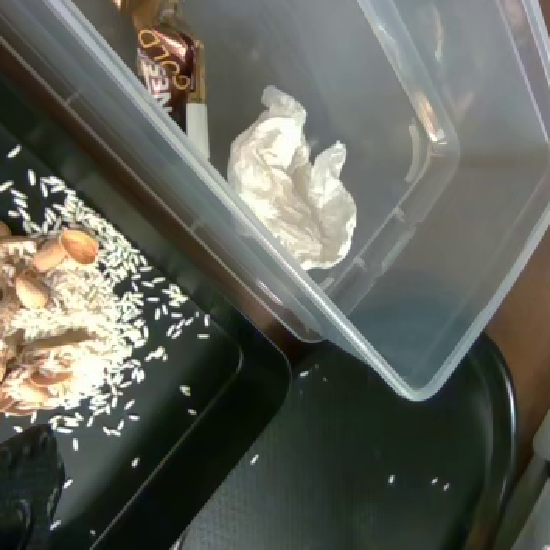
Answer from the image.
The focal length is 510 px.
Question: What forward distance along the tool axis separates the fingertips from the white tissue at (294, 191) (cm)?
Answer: 17.4 cm or so.

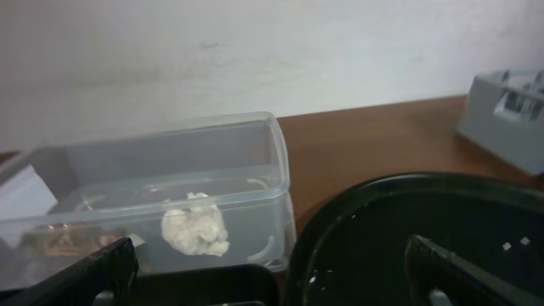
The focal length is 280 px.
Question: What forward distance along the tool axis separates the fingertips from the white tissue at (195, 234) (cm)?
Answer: 13.2 cm or so.

